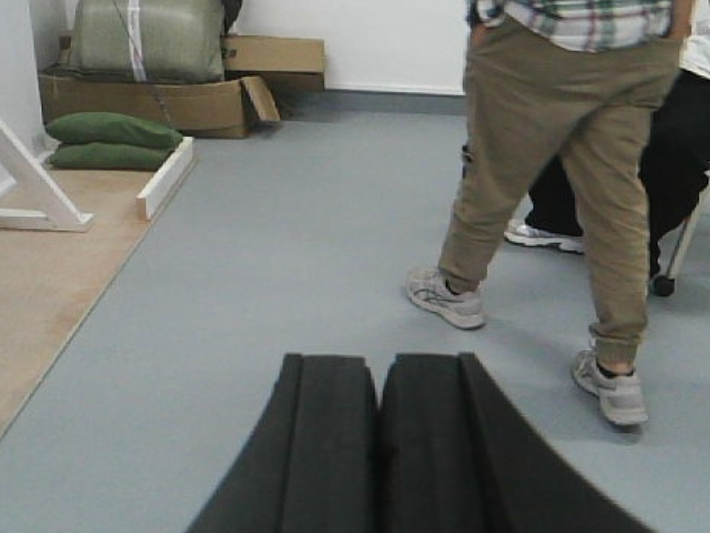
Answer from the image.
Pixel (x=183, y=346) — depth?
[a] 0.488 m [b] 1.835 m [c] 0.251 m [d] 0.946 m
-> b
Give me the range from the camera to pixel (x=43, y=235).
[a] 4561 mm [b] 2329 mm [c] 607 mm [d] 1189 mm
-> b
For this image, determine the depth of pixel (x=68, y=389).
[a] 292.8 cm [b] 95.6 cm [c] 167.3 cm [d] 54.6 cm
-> c
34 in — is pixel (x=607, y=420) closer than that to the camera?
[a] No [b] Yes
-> a
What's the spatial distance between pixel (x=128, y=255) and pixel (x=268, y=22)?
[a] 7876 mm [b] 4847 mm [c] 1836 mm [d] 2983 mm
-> c
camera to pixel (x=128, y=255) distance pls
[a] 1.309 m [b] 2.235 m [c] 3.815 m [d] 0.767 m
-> b
